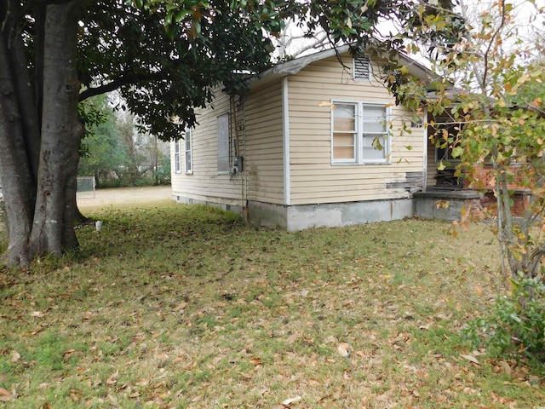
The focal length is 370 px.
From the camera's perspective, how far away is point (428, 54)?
4117mm

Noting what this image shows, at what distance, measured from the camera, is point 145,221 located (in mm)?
11055

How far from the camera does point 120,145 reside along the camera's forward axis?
97.2 ft

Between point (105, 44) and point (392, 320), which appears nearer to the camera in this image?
point (392, 320)

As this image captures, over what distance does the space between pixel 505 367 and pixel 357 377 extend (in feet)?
3.76

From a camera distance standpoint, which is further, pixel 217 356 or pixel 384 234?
pixel 384 234

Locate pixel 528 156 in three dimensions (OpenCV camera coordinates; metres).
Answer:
(1.77, -0.33, 2.58)

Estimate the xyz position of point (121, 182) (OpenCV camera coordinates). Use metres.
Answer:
(-11.76, -1.69, 29.05)

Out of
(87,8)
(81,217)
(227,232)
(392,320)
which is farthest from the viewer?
(81,217)

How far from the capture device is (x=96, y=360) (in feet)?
10.7

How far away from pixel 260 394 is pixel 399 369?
114 cm

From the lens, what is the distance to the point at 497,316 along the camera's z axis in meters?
2.79

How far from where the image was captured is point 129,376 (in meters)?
3.01

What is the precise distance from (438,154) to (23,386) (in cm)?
1209

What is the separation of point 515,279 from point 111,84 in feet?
32.1

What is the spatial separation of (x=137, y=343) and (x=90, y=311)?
1112 millimetres

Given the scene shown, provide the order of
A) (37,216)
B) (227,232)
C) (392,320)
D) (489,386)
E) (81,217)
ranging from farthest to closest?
(81,217) > (227,232) > (37,216) > (392,320) > (489,386)

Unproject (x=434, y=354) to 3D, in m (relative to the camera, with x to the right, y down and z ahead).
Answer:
(1.39, 1.28, 3.20)

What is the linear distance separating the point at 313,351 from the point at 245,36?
6972mm

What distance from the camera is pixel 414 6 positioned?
12.6 feet

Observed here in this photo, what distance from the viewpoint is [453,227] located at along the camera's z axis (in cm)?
302

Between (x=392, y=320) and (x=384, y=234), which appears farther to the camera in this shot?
(x=384, y=234)

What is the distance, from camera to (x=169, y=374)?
118 inches
